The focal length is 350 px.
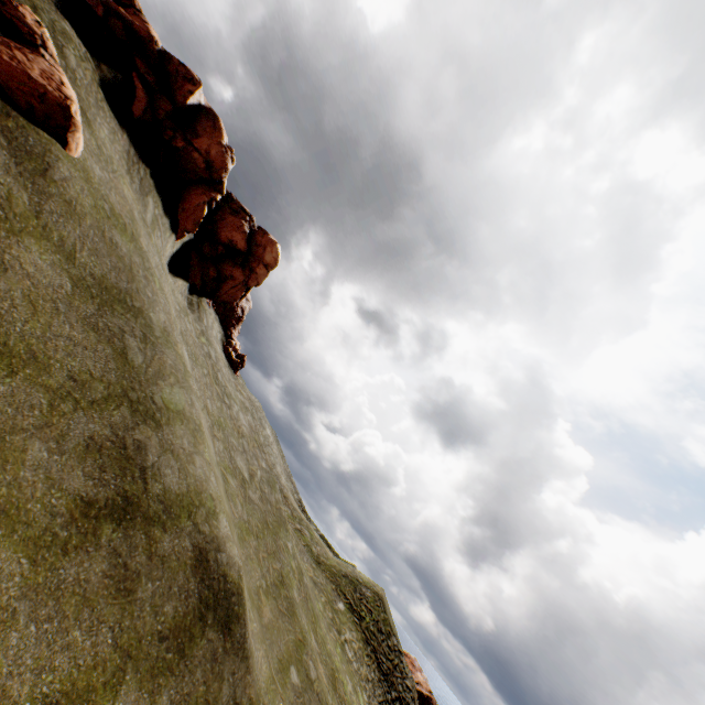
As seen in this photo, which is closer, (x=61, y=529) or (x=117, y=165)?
(x=61, y=529)

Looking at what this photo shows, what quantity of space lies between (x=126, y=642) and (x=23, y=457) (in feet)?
15.7

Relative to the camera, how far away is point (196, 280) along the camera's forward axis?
26.1 meters

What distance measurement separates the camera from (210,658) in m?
10.1

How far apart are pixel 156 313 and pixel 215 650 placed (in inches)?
458

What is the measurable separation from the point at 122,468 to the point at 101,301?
520 cm

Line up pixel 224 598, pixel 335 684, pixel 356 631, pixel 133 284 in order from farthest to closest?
pixel 356 631, pixel 335 684, pixel 133 284, pixel 224 598

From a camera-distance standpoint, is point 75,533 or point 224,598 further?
point 224,598

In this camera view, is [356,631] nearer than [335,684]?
No

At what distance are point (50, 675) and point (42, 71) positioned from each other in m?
14.9

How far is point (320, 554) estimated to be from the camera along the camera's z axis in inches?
1615

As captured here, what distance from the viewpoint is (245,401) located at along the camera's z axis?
29891 mm

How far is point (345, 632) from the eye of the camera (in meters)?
32.6

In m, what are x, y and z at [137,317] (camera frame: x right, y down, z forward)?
(-7.67, -1.24, 12.55)

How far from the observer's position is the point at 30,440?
7594mm

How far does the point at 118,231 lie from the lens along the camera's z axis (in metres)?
12.8

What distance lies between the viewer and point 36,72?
991 cm

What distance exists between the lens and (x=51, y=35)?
12.3m

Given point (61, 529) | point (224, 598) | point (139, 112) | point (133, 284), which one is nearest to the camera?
point (61, 529)

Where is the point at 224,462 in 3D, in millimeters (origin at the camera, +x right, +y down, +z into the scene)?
(-7321, 6253, 20109)

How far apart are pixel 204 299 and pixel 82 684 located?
23927 mm

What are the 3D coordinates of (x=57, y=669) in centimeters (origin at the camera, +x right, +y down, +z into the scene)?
(-545, 586, 652)

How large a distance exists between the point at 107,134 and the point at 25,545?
50.4ft
